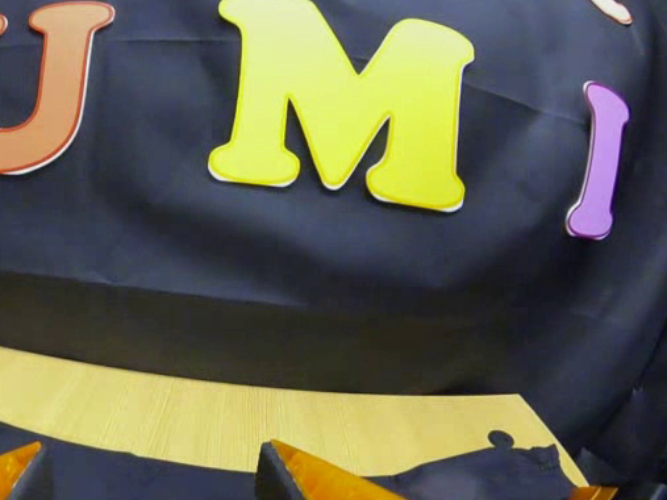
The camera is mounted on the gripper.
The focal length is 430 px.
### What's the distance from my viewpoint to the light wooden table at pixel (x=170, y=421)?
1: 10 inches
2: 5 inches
1

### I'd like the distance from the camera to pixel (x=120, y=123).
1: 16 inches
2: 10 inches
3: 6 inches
2

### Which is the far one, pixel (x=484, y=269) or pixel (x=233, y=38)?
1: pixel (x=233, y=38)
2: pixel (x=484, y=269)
2

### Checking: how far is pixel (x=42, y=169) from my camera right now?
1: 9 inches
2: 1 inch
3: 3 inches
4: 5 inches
1

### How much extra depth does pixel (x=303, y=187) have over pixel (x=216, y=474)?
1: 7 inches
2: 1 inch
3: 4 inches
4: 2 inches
4

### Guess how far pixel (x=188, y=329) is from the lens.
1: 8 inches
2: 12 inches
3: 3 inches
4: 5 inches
2

